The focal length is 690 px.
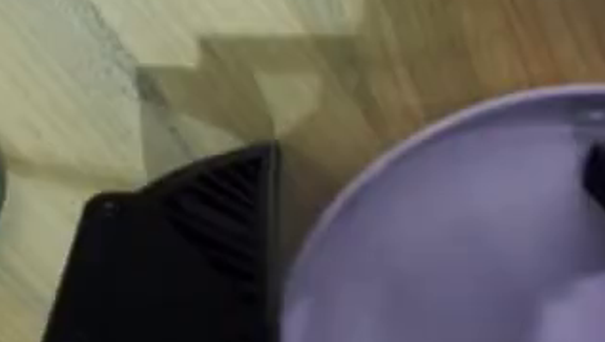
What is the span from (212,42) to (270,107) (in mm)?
26

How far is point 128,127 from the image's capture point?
8.38 inches

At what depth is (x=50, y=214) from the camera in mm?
228

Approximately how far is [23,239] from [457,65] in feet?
0.498

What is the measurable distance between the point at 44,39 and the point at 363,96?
0.095 m

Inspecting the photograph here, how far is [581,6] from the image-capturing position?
0.629ft

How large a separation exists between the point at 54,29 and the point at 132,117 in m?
0.034

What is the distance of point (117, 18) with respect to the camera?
197 millimetres

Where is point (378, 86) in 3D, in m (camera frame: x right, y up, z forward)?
(0.022, 0.025, 0.203)

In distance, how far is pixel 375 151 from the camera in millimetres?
211

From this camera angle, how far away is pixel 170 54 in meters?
0.201

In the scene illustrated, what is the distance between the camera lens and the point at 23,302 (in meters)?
0.245

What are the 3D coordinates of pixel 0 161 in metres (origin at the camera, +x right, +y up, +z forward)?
(-0.096, 0.003, 0.219)

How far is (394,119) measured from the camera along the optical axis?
20.6cm

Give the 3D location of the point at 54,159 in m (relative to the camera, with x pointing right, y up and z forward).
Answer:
(-0.079, 0.004, 0.219)

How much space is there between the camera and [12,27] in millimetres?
199
